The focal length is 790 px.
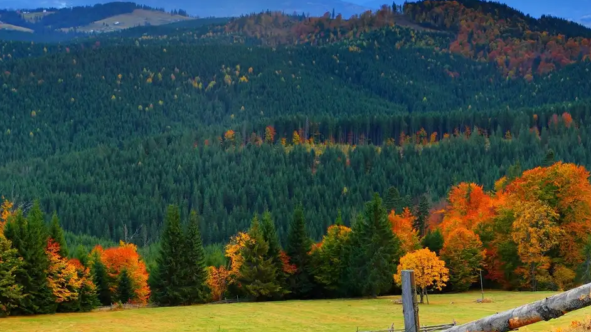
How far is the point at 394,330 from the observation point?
59606 mm

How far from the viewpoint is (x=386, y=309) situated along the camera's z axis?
260ft

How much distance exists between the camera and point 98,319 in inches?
3015

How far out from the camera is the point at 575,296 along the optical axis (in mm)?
11035

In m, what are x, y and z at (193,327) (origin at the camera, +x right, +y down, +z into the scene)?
(-9.34, 14.88, 71.47)

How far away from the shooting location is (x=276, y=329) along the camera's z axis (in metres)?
68.6

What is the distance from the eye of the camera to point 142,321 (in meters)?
75.0

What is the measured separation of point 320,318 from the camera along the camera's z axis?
73929 millimetres

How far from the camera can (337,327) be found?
68568mm

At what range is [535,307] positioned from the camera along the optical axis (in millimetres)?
11510
